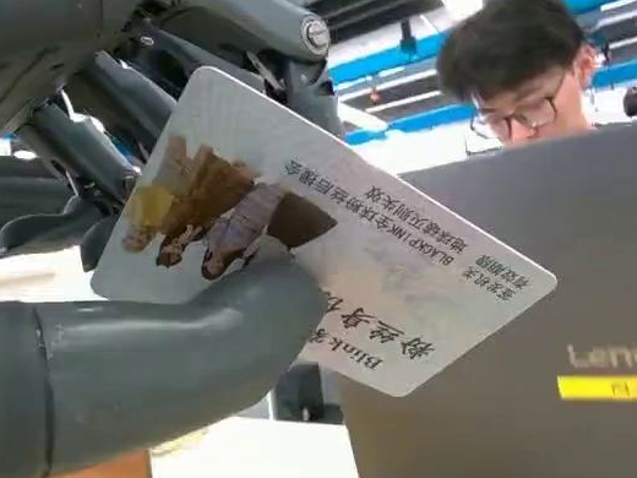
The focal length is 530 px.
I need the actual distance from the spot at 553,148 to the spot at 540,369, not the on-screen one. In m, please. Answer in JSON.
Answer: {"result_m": 0.126}
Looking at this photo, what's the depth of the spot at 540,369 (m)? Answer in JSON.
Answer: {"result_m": 0.308}
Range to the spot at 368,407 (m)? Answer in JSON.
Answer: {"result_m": 0.374}
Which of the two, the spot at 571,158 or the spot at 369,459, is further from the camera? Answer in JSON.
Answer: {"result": "spot at 369,459"}
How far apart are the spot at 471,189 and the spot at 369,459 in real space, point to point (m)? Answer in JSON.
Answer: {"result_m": 0.208}
